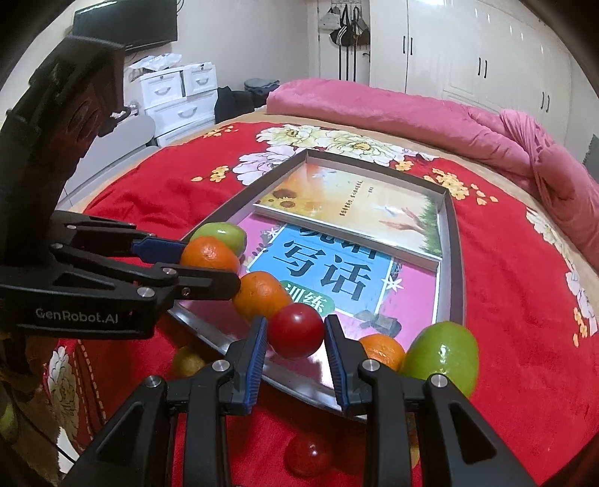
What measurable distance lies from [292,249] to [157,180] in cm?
28.8

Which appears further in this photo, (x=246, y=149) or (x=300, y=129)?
(x=300, y=129)

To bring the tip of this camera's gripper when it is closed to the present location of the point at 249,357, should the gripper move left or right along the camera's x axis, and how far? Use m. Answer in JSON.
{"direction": "left", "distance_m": 0.020}

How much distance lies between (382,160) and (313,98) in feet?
1.462

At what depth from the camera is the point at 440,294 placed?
173 millimetres

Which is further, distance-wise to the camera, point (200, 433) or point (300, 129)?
point (300, 129)

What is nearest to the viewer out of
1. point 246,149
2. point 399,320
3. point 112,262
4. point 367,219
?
point 112,262

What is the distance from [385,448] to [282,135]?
1.643 ft

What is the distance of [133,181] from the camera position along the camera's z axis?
32.7 cm

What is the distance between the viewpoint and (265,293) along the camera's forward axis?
0.454ft

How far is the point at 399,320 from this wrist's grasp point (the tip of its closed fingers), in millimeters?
84

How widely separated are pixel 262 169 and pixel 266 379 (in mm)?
301

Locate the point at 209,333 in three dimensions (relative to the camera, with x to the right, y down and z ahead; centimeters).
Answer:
(-5.9, 4.9, 14.3)

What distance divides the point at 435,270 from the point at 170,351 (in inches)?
9.50

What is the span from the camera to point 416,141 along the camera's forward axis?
0.526 meters

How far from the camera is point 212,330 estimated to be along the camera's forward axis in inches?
5.86

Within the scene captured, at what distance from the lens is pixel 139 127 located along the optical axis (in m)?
0.835

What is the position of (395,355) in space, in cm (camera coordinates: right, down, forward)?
(5.5, 5.2, 11.2)

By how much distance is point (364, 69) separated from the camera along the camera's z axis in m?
2.126

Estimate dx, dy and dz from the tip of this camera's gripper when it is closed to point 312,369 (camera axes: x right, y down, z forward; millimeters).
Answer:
(9, 33, 8)

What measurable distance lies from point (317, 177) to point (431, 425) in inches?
11.84

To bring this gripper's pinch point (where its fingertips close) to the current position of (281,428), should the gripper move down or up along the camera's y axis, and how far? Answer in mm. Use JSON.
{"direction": "down", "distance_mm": 64}

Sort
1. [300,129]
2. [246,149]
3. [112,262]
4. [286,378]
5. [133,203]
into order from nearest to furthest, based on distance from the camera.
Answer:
[112,262], [286,378], [133,203], [246,149], [300,129]

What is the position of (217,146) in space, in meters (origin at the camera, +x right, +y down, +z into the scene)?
(-0.165, -0.241, 0.414)

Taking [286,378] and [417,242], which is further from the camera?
[417,242]

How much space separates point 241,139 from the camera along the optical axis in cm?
43.0

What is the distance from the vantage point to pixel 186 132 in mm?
1136
